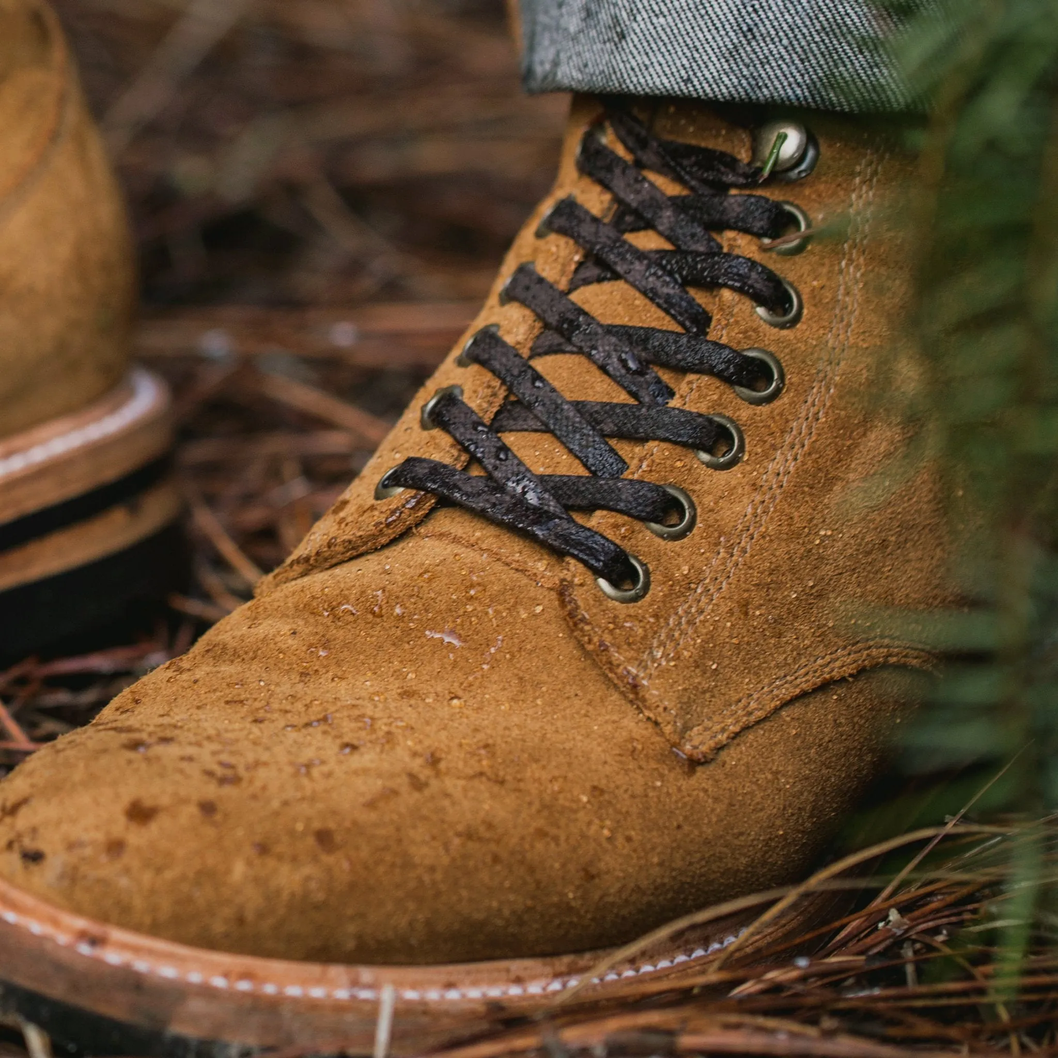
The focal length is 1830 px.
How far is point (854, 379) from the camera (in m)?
0.375
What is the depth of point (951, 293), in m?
0.358
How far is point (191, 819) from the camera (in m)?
0.325
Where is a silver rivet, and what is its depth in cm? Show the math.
Pixel: (787, 150)
Edge pixels: (755, 135), (814, 164)
Span in the image = sqrt((814 - 755)^2 + (164 - 135)^2) = 66 px
Actual span: about 1.4 cm
Depth = focal length * actual span / span in the image = 1830 * 1.4 / 66 = 38.8 cm
